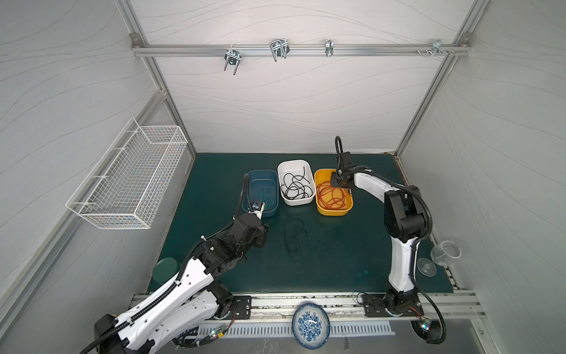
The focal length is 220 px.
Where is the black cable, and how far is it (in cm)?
(287, 235), 93.9 cm
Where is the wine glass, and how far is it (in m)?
(425, 266), 0.835 m
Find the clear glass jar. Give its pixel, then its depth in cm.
(438, 254), 73.2 cm
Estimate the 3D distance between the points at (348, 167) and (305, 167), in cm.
33.9
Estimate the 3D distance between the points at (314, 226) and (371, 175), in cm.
38.3
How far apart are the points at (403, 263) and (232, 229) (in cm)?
48.4
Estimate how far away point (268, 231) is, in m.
0.696
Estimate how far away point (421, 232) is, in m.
0.578
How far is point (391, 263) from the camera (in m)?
0.664
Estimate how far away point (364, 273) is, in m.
0.829
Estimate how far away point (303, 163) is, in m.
1.118
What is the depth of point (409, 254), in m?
0.599
